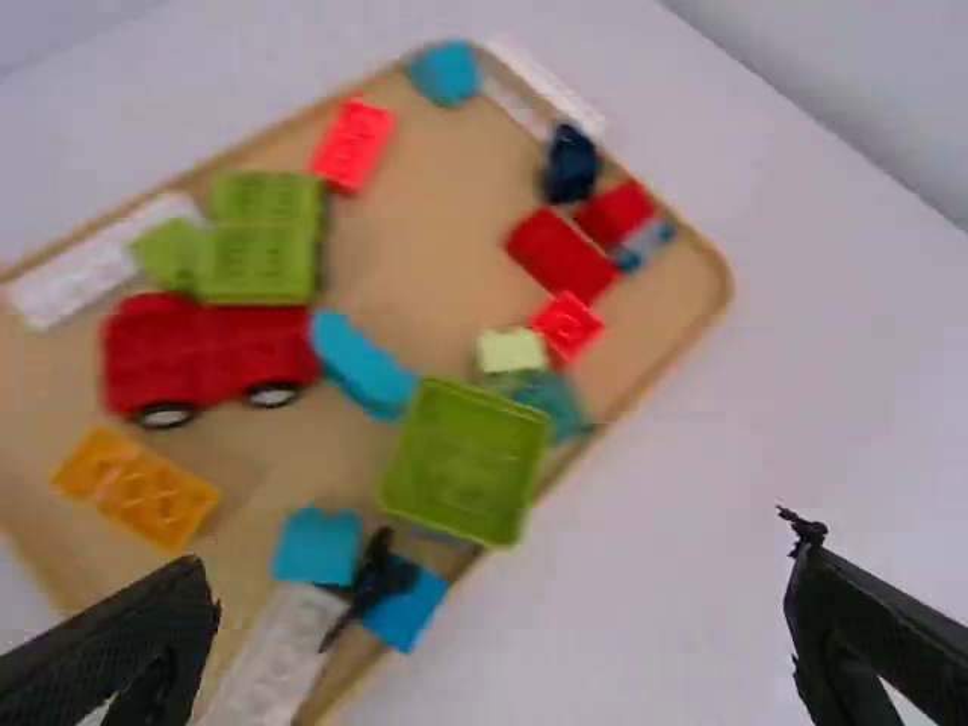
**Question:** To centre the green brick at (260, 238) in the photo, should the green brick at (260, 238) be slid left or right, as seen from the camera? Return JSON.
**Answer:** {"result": "right"}

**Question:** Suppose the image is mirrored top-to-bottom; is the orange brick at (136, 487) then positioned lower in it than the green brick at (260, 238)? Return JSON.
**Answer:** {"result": "no"}

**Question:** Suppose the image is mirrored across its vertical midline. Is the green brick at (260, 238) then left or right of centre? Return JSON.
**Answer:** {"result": "right"}

